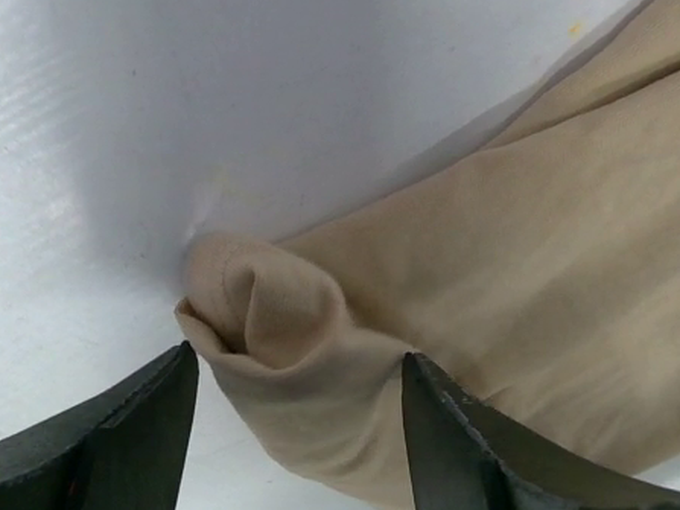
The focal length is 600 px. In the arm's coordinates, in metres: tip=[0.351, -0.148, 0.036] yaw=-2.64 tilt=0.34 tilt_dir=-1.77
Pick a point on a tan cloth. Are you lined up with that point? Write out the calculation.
Tan cloth: at (603, 271)
Spot straight below the gripper: (298, 362)
Error right in the picture ~ 0.095 m
Error up in the picture ~ 0.004 m
Picture right, in the arm's axes = (cos(yaw), sin(yaw)) = (cos(-2.64), sin(-2.64)) = (-0.877, -0.481)
Picture up, in the arm's axes = (-sin(yaw), cos(yaw)) = (0.481, -0.877)
Move = error right * picture right + error up * picture up = 0.095 * (-0.877, -0.481) + 0.004 * (0.481, -0.877) = (-0.081, -0.049) m
New position = tip + move = (0.351, -0.148) + (-0.081, -0.049) = (0.270, -0.197) m
Distance to move = sqrt((-0.081)**2 + (-0.049)**2) = 0.095 m
Lined up (within 0.02 m)? 0.095 >= 0.02, so no
